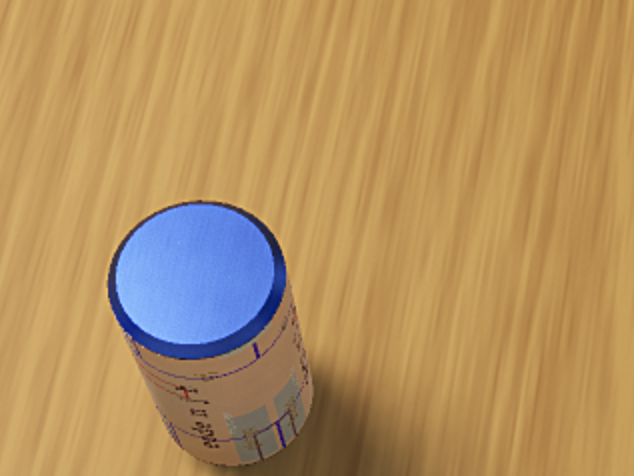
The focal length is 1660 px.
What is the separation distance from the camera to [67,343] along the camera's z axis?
2.472 feet

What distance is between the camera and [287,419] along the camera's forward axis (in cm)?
69.6

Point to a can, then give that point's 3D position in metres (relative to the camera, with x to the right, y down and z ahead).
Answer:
[213,331], at (-0.038, 0.034, 0.615)

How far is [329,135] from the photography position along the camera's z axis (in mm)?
793

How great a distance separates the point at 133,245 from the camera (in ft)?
2.081

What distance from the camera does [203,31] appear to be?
82.6 cm

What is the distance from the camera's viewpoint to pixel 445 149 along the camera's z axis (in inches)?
30.89
